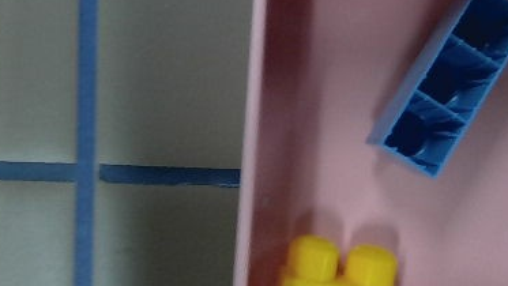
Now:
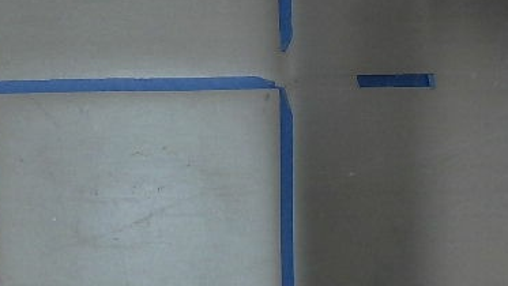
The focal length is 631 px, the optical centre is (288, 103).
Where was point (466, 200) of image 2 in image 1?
out of view
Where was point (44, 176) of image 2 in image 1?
out of view
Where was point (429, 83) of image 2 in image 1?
out of view
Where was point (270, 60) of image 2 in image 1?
out of view
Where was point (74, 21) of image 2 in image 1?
out of view
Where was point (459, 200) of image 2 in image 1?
out of view
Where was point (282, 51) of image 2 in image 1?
out of view
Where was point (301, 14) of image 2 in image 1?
out of view
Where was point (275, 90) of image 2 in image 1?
out of view
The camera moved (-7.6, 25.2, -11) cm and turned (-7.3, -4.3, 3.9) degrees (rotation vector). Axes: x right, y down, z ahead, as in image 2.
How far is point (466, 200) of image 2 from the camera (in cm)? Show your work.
Match in image 1: out of view, so can't triangulate
Depth by eye ≈ 50.8 cm
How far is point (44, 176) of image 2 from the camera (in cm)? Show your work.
Match in image 1: out of view, so can't triangulate
Depth by eye ≈ 49.8 cm
